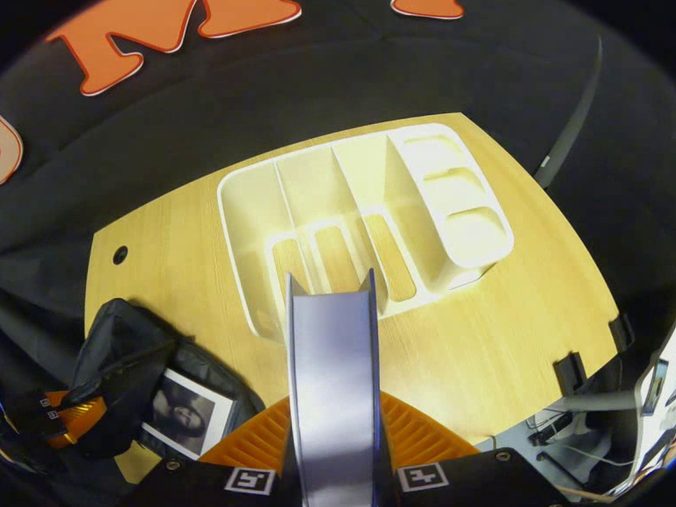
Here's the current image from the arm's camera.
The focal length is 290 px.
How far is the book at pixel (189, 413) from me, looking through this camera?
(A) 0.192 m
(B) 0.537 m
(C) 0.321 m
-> C
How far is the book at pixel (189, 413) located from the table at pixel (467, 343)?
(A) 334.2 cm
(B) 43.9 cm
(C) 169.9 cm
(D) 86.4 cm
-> B
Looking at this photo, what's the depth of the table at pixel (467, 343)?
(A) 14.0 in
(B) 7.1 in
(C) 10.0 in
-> A
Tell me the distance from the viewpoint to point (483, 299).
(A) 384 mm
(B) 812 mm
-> A
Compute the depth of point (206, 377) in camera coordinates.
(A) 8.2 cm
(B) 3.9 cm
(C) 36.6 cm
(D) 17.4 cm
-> C
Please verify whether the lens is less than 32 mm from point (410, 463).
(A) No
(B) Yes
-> A
